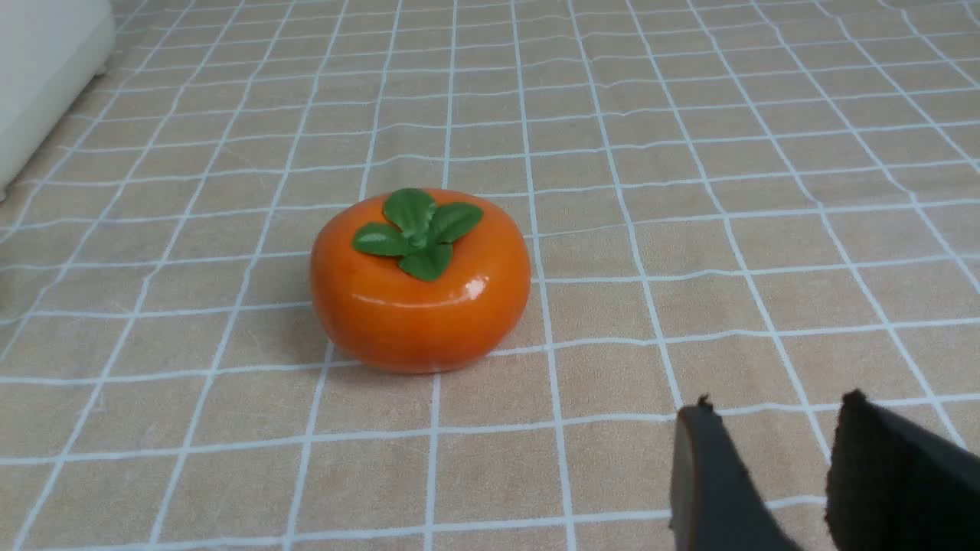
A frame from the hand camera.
What's the depth of the orange persimmon in this frame? [centimetres] Tell me briefly. The camera sees the orange persimmon at a depth of 25.3 cm.
How wide does the hand have to open to take the orange persimmon? [centimetres] Tell me briefly. The width of the orange persimmon is 8.6 cm.
